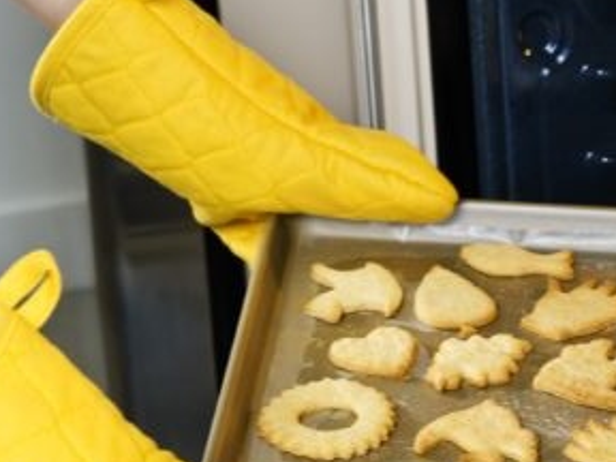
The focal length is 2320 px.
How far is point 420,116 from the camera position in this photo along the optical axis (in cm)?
150

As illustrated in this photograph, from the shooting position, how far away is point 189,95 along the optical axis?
4.33 feet

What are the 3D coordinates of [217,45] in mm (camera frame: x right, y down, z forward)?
(-52, -106, 1338)

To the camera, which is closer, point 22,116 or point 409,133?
point 409,133

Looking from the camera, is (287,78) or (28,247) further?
(28,247)

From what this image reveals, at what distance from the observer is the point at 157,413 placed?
184 cm

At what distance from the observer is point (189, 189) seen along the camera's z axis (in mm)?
1365

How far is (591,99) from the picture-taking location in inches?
56.7

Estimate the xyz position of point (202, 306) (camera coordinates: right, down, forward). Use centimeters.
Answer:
(-8, 6, 169)

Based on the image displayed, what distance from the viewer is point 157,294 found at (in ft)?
5.79

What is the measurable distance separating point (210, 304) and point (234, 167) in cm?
35

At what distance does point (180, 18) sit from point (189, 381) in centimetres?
50

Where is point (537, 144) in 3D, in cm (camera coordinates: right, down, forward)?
(14, -5, 145)

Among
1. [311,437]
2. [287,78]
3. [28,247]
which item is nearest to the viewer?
[311,437]

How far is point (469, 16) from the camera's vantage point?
145 centimetres

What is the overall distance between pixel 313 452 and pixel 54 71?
0.87 feet

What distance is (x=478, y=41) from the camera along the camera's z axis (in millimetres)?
1443

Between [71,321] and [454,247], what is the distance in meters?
0.82

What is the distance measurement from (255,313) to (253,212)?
3.4 inches

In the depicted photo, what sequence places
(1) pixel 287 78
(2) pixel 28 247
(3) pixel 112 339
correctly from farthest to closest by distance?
1. (2) pixel 28 247
2. (3) pixel 112 339
3. (1) pixel 287 78

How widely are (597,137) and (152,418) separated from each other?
542mm

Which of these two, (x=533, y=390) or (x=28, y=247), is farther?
(x=28, y=247)

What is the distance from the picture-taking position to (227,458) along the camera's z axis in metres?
1.21
